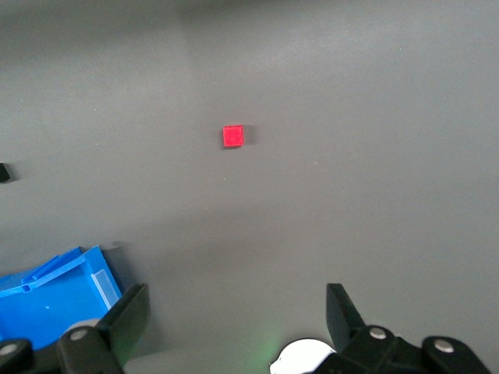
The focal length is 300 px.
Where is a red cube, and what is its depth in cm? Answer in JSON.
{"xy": [231, 135], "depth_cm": 57.8}
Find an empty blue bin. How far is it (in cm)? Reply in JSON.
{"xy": [54, 288], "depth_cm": 70.3}
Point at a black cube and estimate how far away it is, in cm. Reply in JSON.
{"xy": [4, 171], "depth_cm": 63.5}
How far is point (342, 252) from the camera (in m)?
0.675
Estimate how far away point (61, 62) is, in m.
0.576
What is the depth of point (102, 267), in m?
0.646
